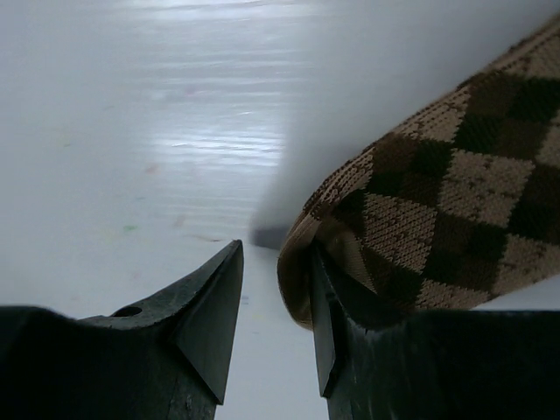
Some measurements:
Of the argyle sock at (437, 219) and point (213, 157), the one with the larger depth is point (213, 157).
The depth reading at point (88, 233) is 18.2 centimeters.
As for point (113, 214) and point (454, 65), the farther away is point (113, 214).
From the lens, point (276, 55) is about 12.0 centimeters away.
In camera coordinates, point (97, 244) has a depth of 18.5 centimeters.
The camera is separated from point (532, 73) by 10.1 centimeters.
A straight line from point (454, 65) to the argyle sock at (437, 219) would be 5.1 centimeters long.
